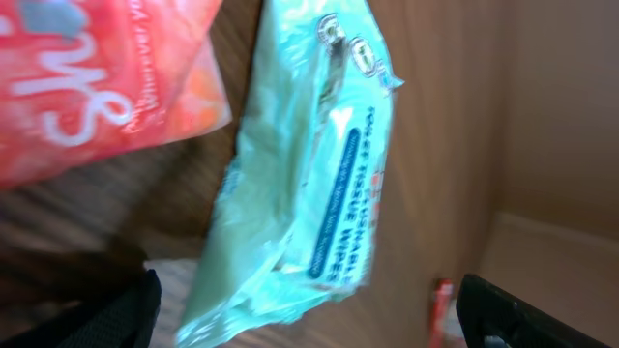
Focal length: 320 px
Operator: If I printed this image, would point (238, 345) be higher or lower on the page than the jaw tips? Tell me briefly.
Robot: In the image, point (238, 345) appears lower than the jaw tips.
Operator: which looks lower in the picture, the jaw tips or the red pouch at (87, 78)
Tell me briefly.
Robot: In the picture, the jaw tips appear lower than the red pouch at (87, 78).
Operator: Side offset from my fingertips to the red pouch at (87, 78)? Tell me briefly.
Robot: Close to 3.3 cm left.
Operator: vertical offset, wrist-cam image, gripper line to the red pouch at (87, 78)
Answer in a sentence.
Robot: The red pouch at (87, 78) is 6.4 cm up.
